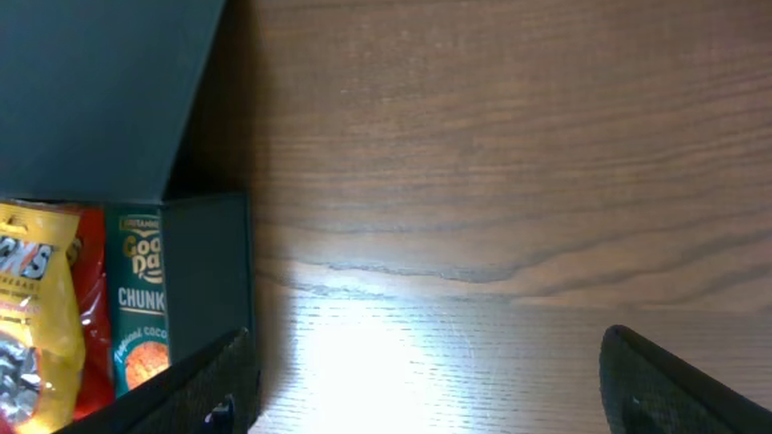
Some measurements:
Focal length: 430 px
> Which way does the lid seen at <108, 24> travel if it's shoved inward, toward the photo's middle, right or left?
right
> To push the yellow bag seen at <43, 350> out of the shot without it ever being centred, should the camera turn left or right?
right
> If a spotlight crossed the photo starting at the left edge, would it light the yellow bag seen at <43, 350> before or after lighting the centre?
before
